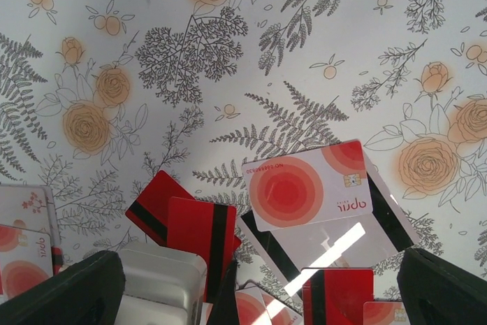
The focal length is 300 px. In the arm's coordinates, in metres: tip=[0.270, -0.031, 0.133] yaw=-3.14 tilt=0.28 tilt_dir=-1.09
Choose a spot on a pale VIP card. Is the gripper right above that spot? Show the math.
Pale VIP card: pixel (309, 186)
Going straight down, the gripper lands at: (289, 173)
Error right in the image ~ 0.014 m
Error up in the image ~ -0.009 m
Image right, in the arm's axes = (cos(yaw), sin(yaw)) = (cos(-3.14), sin(-3.14)) = (-1.000, -0.002)
Image up, in the arm's axes = (-sin(yaw), cos(yaw)) = (0.002, -1.000)
Move = error right * image right + error up * image up = 0.014 * (-1.000, -0.002) + (-0.009) * (0.002, -1.000) = (-0.014, 0.009) m
Target = tip + move = (0.270, -0.031) + (-0.014, 0.009) = (0.256, -0.022) m
Distance to move = sqrt((-0.014)**2 + 0.009**2) = 0.017 m
Lined up (within 0.02 m)? 0.017 < 0.02, so yes
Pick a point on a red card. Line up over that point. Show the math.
Red card: pixel (337, 290)
Going straight down, the gripper lands at: (289, 173)
Error right in the image ~ 0.038 m
Error up in the image ~ -0.092 m
Image right, in the arm's axes = (cos(yaw), sin(yaw)) = (cos(-3.14), sin(-3.14)) = (-1.000, -0.002)
Image up, in the arm's axes = (-sin(yaw), cos(yaw)) = (0.002, -1.000)
Move = error right * image right + error up * image up = 0.038 * (-1.000, -0.002) + (-0.092) * (0.002, -1.000) = (-0.038, 0.092) m
Target = tip + move = (0.270, -0.031) + (-0.038, 0.092) = (0.232, 0.061) m
Distance to move = sqrt((-0.038)**2 + 0.092**2) = 0.100 m
Already lined up (within 0.02 m)? 0.100 >= 0.02, so no
